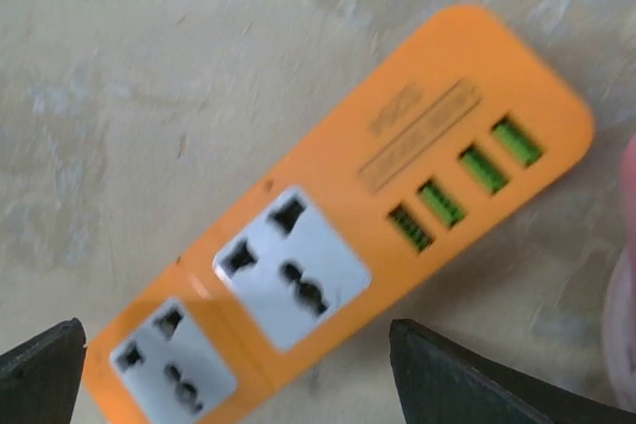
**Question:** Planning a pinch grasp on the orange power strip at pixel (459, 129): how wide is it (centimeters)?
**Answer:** roughly 4.8 cm

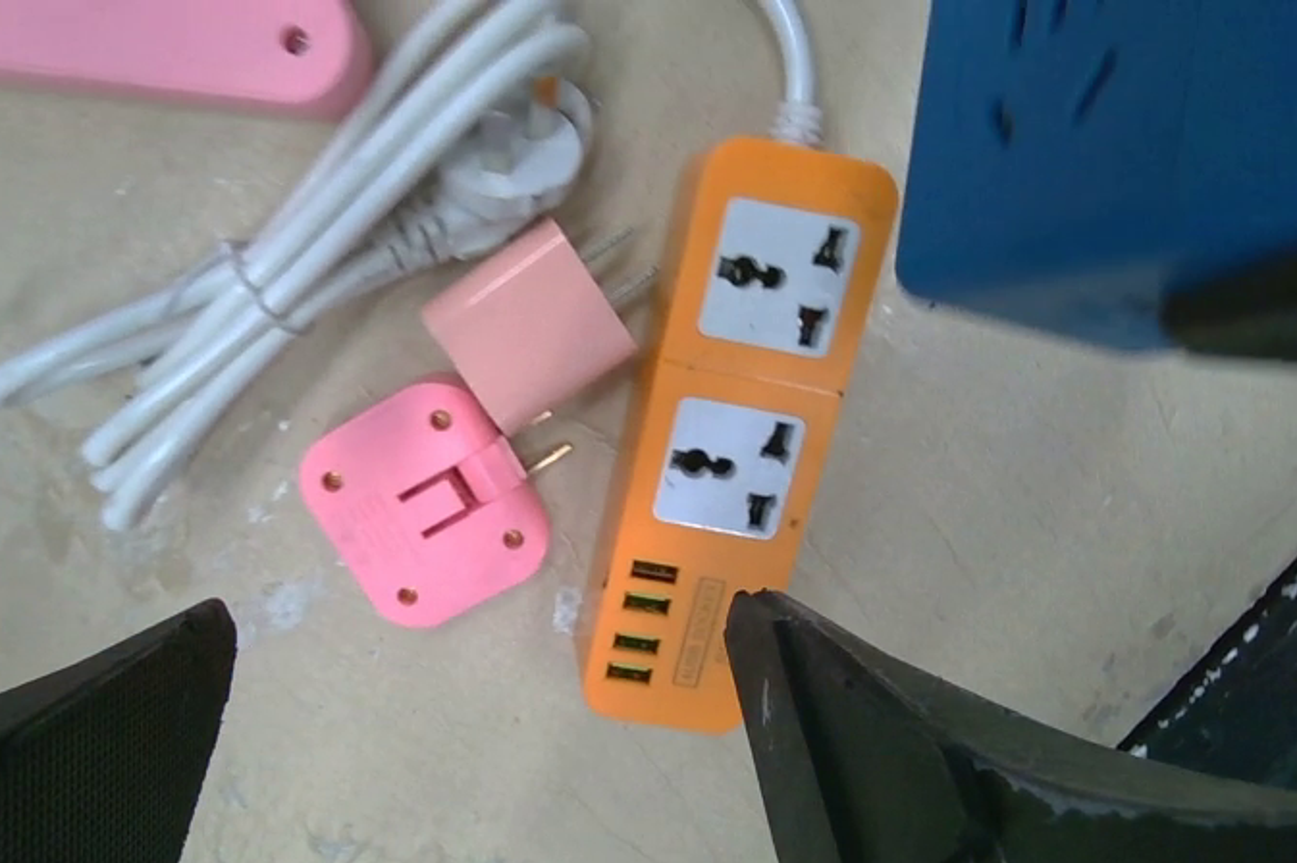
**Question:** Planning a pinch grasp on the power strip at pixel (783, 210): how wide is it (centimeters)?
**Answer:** roughly 5.1 cm

